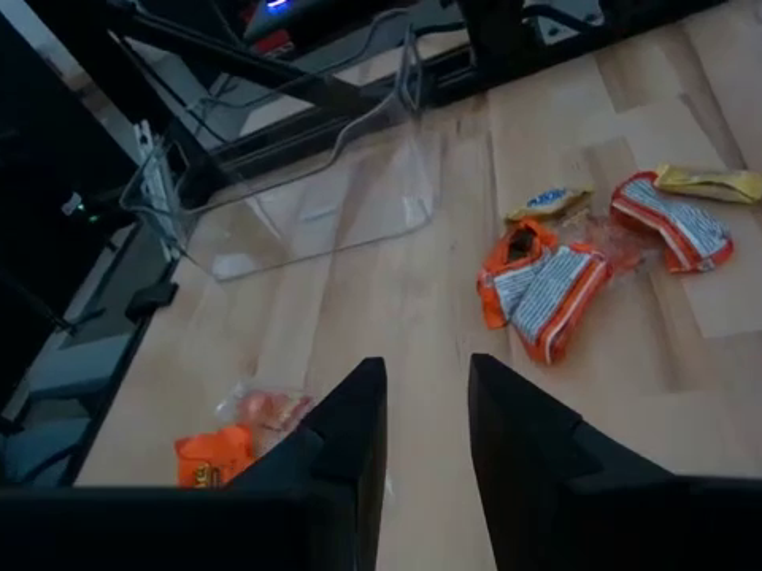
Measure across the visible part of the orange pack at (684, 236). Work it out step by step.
Actual size ≈ 7.0 cm
Endpoints: (624, 182), (718, 266)
Size in the image = √((718 − 624)² + (266 − 182)²) = 126 px
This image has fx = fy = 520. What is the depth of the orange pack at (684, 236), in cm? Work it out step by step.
Depth = focal length × actual size ÷ size in the image = 520 × 7.0 ÷ 126 = 28.9 cm
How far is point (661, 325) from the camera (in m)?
0.262
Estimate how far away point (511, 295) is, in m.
0.300
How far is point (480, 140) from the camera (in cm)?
43.9
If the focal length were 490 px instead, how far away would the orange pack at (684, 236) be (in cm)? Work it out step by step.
Depth = focal length × actual size ÷ size in the image = 490 × 7.0 ÷ 126 = 27.2 cm
